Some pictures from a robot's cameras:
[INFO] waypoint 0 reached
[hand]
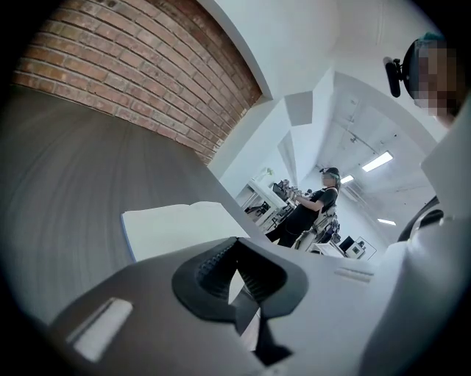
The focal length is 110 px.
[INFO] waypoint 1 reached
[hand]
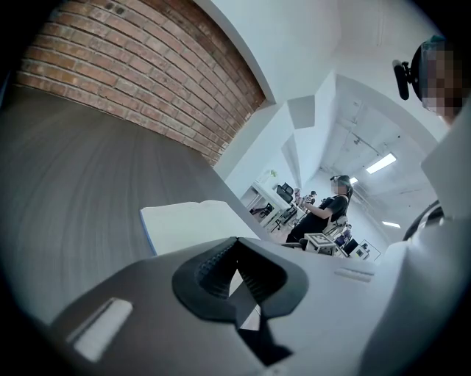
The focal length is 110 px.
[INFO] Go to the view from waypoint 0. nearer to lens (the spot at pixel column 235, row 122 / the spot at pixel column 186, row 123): The spot at pixel column 186, row 123.
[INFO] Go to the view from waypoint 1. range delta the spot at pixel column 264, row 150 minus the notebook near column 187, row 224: 0.713 m.
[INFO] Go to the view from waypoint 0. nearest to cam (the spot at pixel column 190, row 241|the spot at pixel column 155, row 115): The spot at pixel column 190, row 241.
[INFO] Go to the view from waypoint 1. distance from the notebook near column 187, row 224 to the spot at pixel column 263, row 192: 1.181 m.
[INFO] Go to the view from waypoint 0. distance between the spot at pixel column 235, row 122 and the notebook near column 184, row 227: 0.835 m.
